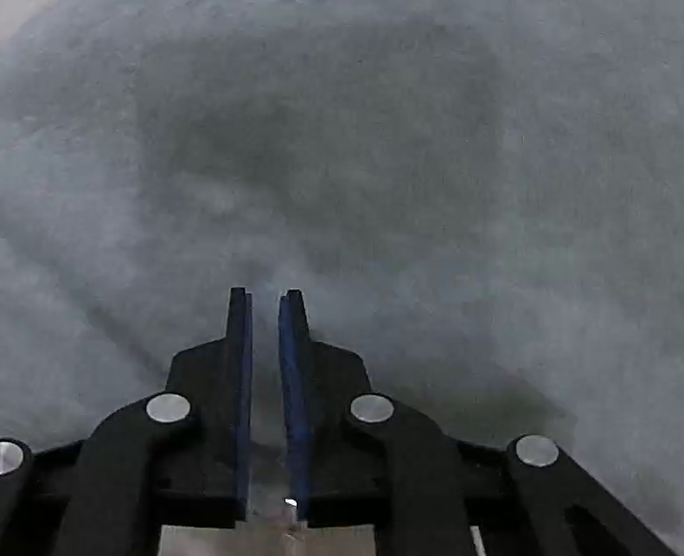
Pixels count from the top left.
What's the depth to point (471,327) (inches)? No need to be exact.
roughly 7 in
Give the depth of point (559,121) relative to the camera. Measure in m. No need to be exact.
roughly 0.15 m
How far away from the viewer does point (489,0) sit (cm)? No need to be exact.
roughly 15 cm
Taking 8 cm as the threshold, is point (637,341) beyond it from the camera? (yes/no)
yes
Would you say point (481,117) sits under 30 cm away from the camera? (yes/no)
yes
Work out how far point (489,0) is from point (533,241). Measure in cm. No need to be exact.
roughly 8 cm
